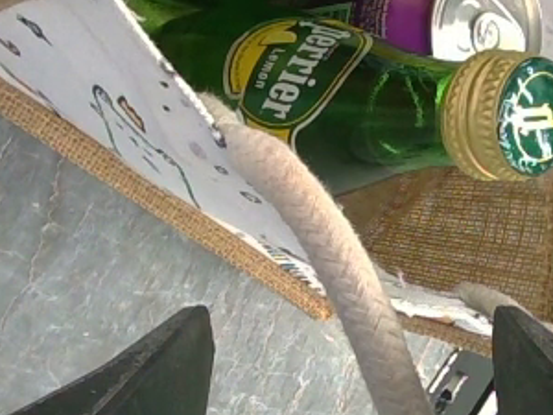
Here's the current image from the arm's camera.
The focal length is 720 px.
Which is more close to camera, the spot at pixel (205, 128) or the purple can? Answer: The spot at pixel (205, 128)
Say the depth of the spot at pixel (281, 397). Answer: 14 inches
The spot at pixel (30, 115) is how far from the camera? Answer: 11 inches
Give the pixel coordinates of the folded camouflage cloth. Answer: Not in view
